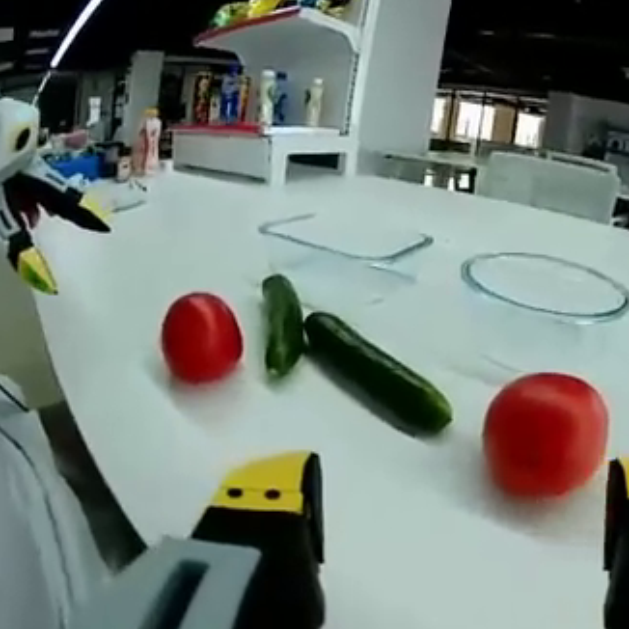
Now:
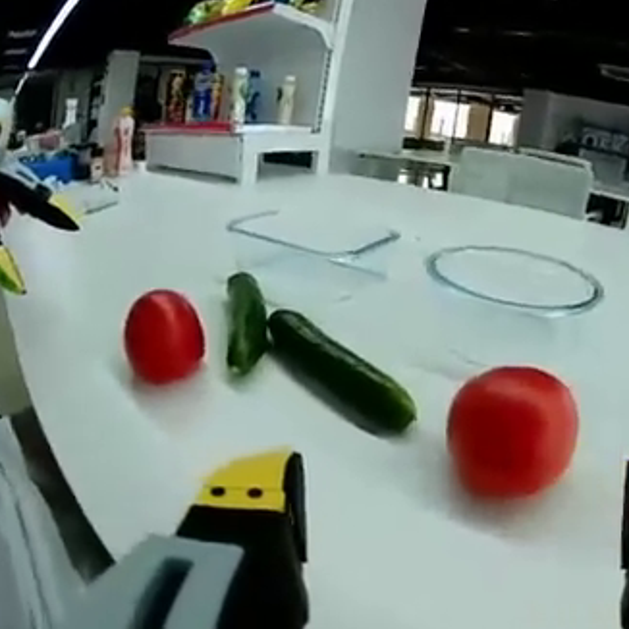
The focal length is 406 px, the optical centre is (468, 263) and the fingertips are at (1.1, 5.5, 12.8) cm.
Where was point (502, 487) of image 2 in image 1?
[534, 488]
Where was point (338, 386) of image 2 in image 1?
[376, 389]
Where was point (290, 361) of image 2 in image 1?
[327, 363]
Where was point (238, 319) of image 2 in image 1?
[275, 321]
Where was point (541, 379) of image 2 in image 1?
[573, 385]
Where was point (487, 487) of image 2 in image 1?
[519, 487]
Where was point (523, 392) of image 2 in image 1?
[556, 397]
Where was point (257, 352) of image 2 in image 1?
[295, 354]
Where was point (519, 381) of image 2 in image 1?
[553, 386]
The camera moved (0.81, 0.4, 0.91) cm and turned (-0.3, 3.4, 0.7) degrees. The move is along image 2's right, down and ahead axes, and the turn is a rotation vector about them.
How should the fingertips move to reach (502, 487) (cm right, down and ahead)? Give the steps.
Same point in image 1: (534, 488)
Lens distortion: too large to triangulate
Depth by eye ≈ 18.0 cm
Right of the camera ≈ 1.7 cm
Down from the camera ≈ 11.2 cm
Offset = (right, down, depth) − fingertips = (1.7, 11.2, 18.0) − (1.1, 5.5, 12.8) = (0.6, 5.7, 5.2) cm
Would the fingertips close on that exact spot? no
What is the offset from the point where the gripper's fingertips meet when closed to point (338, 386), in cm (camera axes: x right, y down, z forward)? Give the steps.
Same point in image 1: (376, 389)
Lens distortion: too large to triangulate
Depth by eye ≈ 25.2 cm
Right of the camera ≈ -8.7 cm
Down from the camera ≈ 8.2 cm
Offset = (right, down, depth) − fingertips = (-8.7, 8.2, 25.2) − (1.1, 5.5, 12.8) = (-9.8, 2.7, 12.4) cm
Would the fingertips close on that exact spot? no
